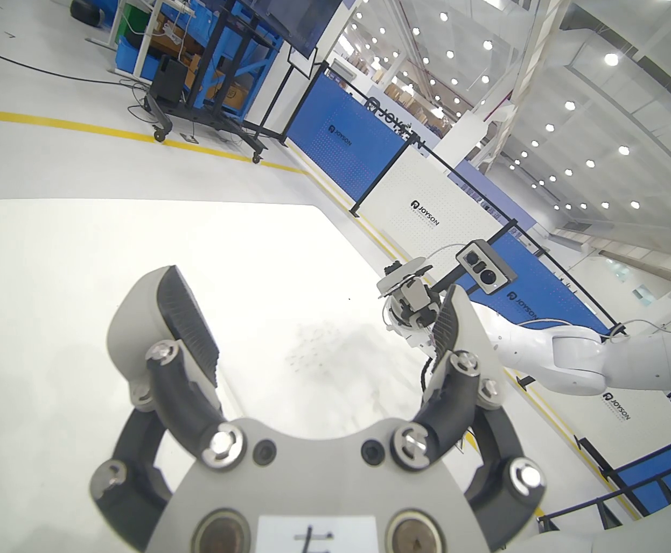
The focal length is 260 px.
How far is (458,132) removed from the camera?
14.977 ft

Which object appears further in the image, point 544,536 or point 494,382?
point 544,536

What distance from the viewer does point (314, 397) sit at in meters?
0.356

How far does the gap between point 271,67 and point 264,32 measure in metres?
0.415

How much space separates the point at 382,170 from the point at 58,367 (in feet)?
11.051

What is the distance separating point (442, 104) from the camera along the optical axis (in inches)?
240.32

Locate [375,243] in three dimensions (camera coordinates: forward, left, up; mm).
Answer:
(3183, -485, 406)

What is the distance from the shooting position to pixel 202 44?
6.738 feet

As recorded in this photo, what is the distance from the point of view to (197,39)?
204.8cm

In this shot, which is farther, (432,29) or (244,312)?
(432,29)

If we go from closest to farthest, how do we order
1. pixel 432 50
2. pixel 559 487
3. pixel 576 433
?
pixel 559 487 → pixel 576 433 → pixel 432 50

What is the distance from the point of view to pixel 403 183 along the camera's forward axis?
10.218 ft

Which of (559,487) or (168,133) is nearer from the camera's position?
(168,133)

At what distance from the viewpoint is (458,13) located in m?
4.120

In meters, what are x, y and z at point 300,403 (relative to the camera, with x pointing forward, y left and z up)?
(0.336, 0.046, -0.167)

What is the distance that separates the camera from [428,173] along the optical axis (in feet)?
9.748

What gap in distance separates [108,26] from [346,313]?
452.9 centimetres

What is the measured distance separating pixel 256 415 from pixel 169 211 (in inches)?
13.51

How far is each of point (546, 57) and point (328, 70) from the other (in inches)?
137.74

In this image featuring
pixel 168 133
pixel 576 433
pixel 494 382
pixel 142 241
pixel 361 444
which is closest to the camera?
pixel 361 444

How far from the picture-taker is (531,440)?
2.372 m

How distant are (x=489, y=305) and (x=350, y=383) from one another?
126.54 inches

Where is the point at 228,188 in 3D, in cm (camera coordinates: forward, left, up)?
(188.2, 80.6, 66.5)
